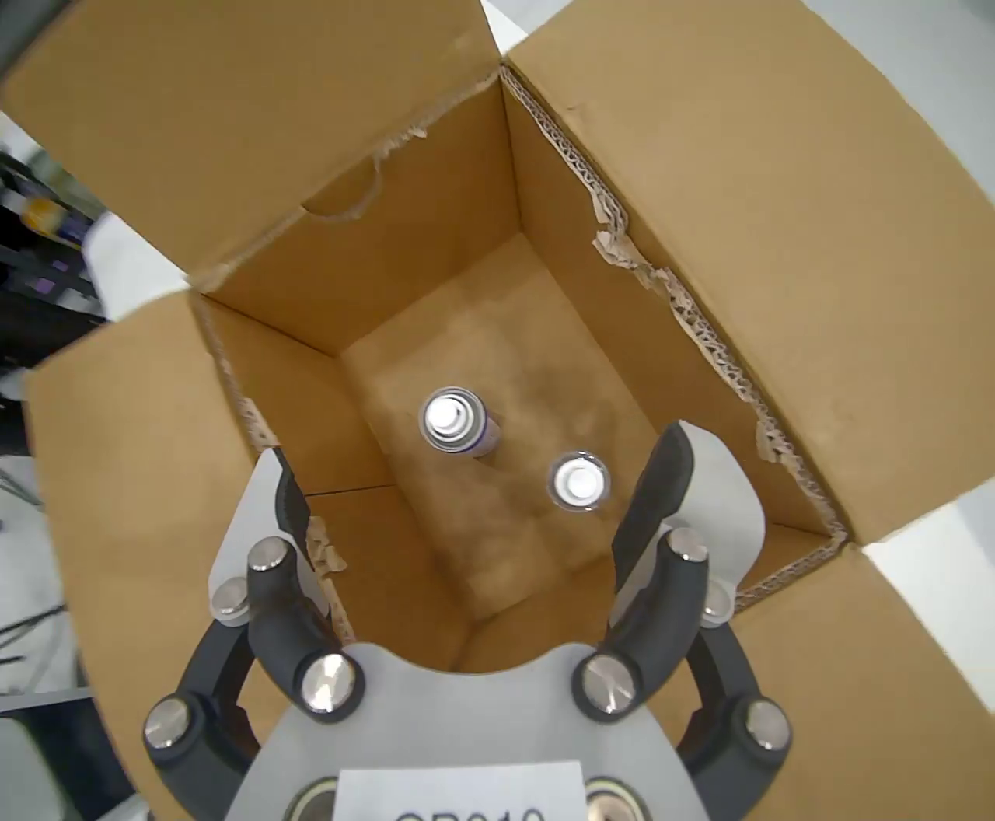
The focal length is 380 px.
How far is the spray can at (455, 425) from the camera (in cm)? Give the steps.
Actual size ≈ 4.3 cm
Edge pixels: (429, 442), (484, 407)
Size in pixels = √((484 − 429)² + (442 − 407)²) = 65 px
Distance = focal length × actual size ÷ size in pixels = 380 × 4.3 ÷ 65 = 25.1 cm
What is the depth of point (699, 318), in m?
0.179
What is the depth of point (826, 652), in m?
0.139
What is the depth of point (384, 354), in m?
0.372
